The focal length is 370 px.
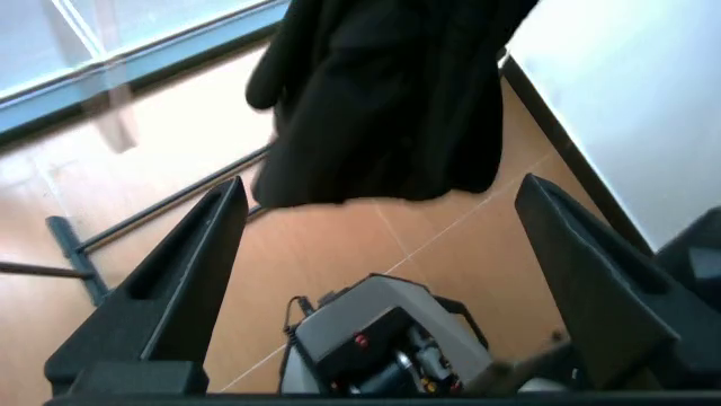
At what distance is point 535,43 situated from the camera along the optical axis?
1.445 m

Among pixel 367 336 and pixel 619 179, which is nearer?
pixel 367 336

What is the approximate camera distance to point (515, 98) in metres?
1.576

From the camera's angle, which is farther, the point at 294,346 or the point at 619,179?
the point at 619,179

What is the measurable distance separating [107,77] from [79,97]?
0.106m

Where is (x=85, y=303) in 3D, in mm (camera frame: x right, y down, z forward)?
(-768, 287, 1037)

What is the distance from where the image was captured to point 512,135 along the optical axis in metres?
1.526

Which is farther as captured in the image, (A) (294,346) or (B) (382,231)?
(B) (382,231)

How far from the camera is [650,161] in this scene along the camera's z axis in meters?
1.275

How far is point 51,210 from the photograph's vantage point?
1.084 meters

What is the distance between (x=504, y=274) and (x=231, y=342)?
958mm

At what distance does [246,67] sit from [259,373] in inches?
40.85

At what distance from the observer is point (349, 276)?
4.020 ft

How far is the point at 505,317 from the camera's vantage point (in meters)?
1.297

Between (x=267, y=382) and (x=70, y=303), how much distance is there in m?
0.600

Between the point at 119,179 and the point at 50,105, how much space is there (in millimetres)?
299

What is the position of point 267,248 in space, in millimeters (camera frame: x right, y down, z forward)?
(-285, 147, 1188)

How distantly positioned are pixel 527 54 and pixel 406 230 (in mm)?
901

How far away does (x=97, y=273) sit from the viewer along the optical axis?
105.9 centimetres

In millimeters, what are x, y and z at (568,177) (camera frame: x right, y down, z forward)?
(884, -105, 1522)

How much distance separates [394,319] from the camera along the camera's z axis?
0.966 m
